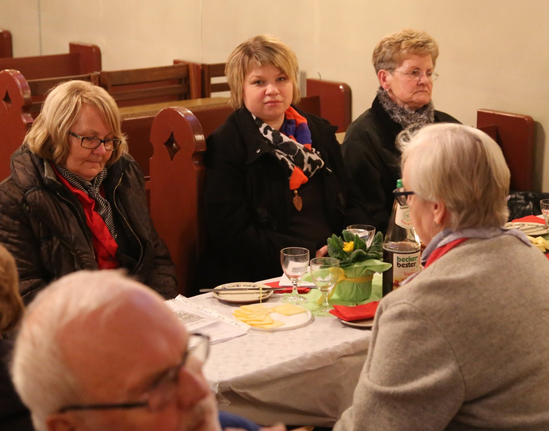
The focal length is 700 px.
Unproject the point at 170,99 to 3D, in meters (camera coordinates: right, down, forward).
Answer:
(-0.83, -0.93, 5.63)

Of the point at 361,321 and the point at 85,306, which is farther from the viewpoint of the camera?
the point at 361,321

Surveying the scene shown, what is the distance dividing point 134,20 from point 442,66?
11.5ft

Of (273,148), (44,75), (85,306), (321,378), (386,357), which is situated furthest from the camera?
(44,75)

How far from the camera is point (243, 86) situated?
308cm

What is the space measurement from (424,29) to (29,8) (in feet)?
17.7

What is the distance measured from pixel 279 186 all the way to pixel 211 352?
4.05 feet

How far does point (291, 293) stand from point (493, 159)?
888 mm

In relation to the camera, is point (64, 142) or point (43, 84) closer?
point (64, 142)

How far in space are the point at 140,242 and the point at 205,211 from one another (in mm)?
352

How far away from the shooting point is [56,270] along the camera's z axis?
2510mm

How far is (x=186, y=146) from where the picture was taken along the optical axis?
2.97 meters

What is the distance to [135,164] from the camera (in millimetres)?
2869

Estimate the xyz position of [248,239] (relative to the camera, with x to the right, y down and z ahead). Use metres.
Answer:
(-0.11, 0.10, 2.90)

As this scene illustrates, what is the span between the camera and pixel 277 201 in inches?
117

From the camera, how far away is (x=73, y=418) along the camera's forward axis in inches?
36.3

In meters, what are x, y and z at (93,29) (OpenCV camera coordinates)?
(-1.89, -1.93, 7.30)

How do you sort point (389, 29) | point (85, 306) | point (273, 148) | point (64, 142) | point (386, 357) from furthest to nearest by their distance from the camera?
point (389, 29), point (273, 148), point (64, 142), point (386, 357), point (85, 306)

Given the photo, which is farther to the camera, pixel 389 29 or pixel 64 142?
pixel 389 29

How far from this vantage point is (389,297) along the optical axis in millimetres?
1557

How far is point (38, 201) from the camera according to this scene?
2447 mm

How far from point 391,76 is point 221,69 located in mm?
2281

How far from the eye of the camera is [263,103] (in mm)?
3006
